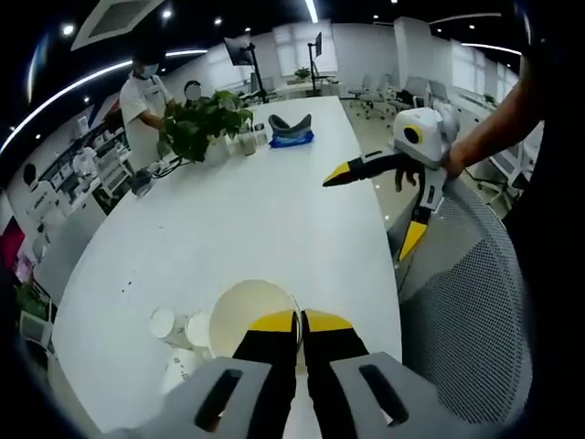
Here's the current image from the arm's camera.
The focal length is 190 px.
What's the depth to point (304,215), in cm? 43 cm
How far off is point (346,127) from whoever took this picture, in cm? 82 cm
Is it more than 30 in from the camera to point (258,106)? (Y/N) Y
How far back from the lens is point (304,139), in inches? 28 in
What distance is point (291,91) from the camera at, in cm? 292 cm
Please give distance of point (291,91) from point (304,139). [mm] 2974 mm
